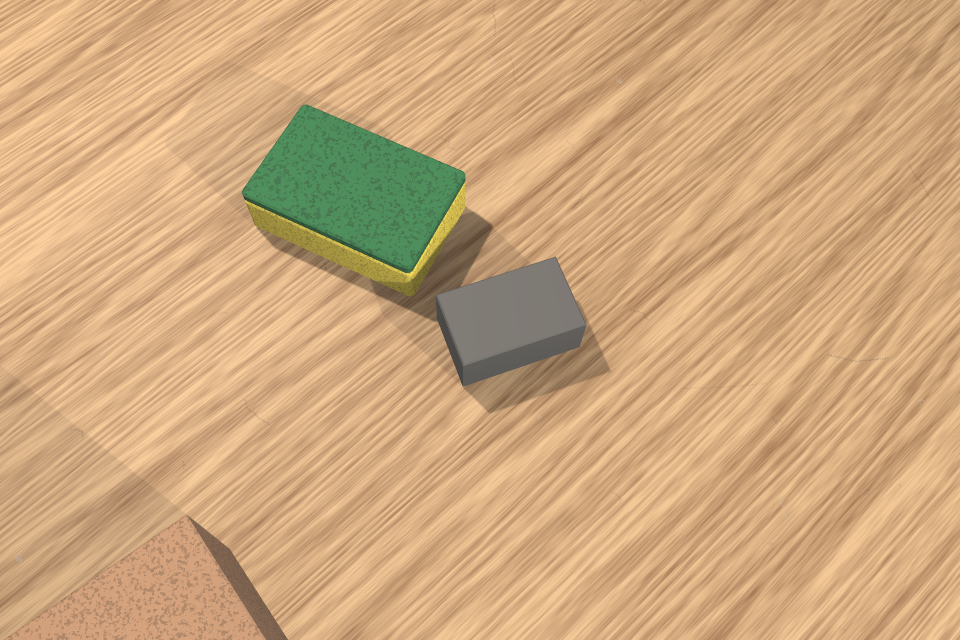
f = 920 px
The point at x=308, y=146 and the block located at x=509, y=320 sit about 13.0 cm from each other.
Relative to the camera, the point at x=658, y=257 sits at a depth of 45.5 cm.
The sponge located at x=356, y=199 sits 42.9 cm from the camera.
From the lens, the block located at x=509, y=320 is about 41.0 cm away.
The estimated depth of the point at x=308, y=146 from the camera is 44.1 cm.
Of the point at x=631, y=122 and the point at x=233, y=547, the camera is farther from the point at x=631, y=122.
